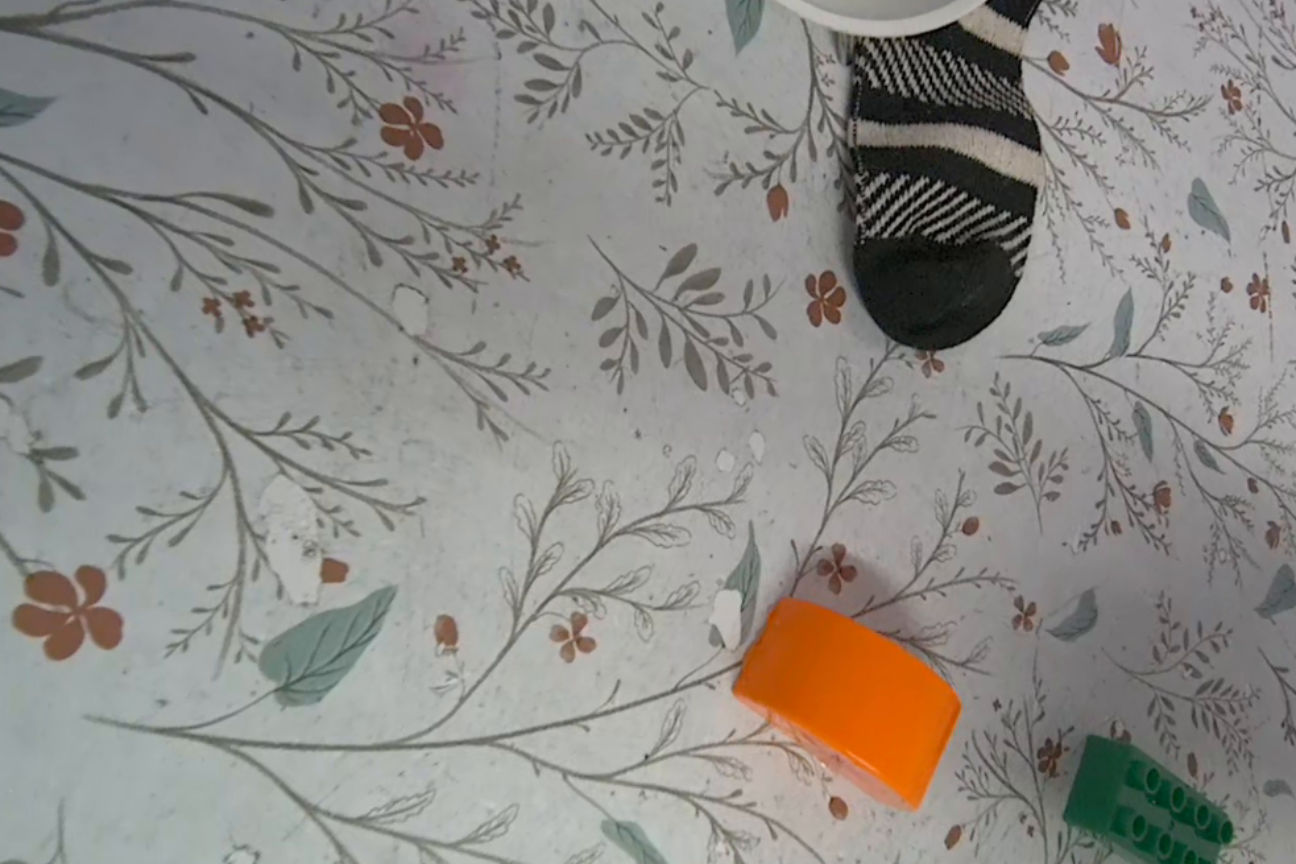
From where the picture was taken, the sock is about twenty-nine centimetres away.
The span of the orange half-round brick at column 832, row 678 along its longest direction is six centimetres.
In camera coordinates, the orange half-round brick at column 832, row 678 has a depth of twenty-four centimetres.
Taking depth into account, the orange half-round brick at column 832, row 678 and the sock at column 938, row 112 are eighteen centimetres apart.
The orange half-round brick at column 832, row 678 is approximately three centimetres in width.
